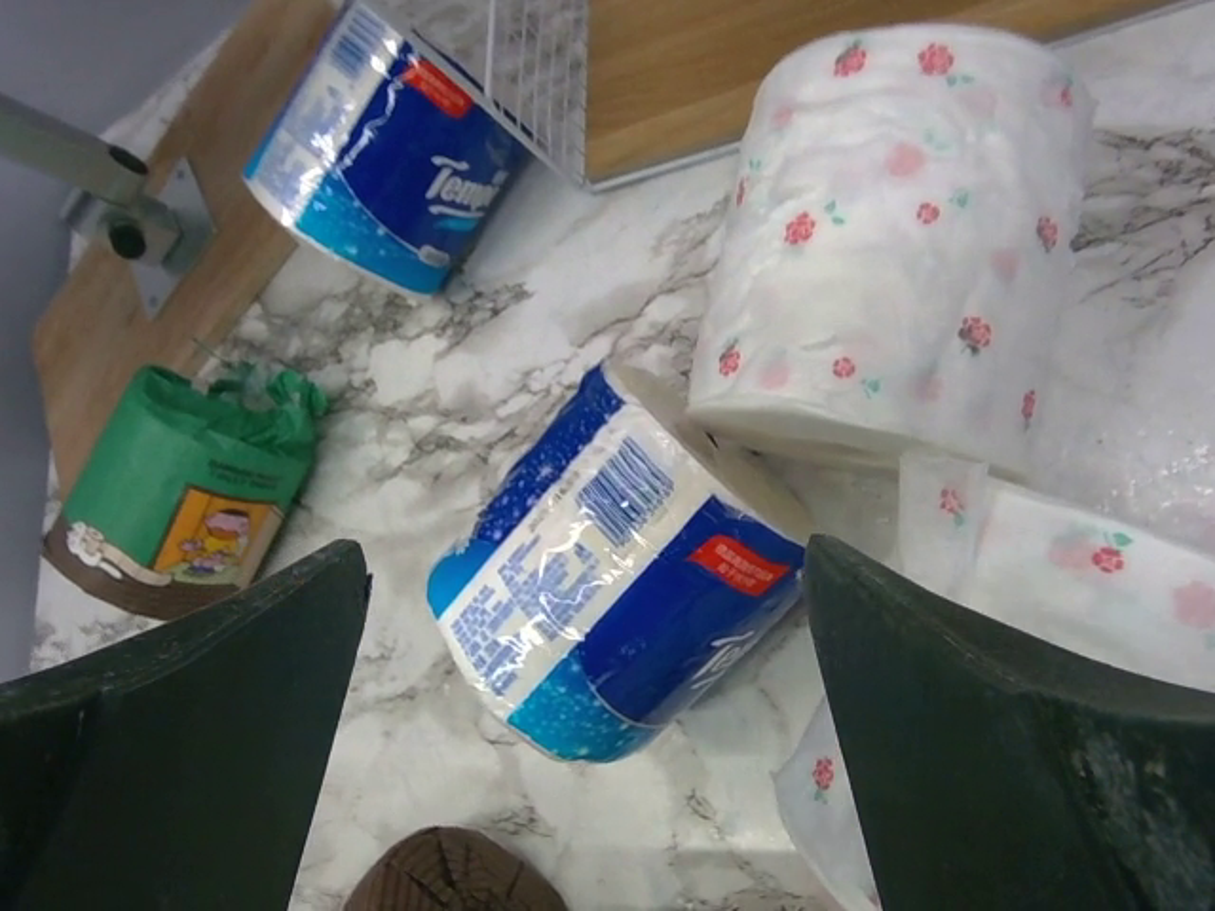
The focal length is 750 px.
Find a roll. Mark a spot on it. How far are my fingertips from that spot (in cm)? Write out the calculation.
Where the fingertips would meet: at (581, 558), depth ~ 14.9 cm
Roll: at (631, 560), depth ~ 22.8 cm
Ahead = object depth - fingertip depth = 22.8 - 14.9 = 7.9 cm
Right of the fingertips ~ 1.2 cm
Down from the fingertips ~ 1.1 cm
Total distance = sqrt(ahead**2 + right**2 + down**2) = sqrt(7.9**2 + 1.2**2 + 1.1**2) = 8.1 cm
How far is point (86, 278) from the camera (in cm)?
66.4
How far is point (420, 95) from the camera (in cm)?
34.0
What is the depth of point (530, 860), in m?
0.347
